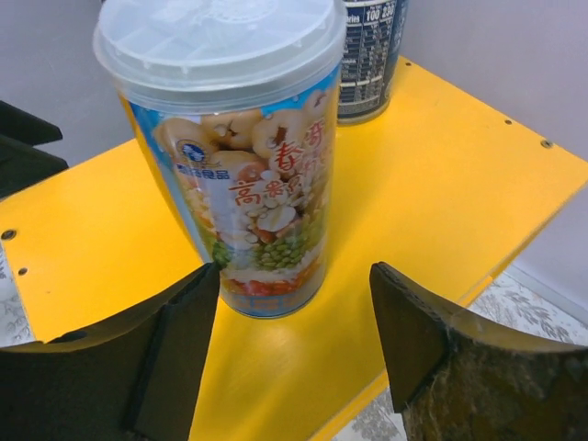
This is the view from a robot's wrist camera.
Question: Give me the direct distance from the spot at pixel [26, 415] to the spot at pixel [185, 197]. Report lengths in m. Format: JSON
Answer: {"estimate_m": 0.081}

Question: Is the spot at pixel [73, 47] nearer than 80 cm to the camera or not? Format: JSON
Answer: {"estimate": true}

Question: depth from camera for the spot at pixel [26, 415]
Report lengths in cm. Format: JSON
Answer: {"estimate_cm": 4.9}

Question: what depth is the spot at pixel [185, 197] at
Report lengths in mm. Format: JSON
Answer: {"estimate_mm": 122}

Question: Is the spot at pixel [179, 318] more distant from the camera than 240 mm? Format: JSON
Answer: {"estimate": false}

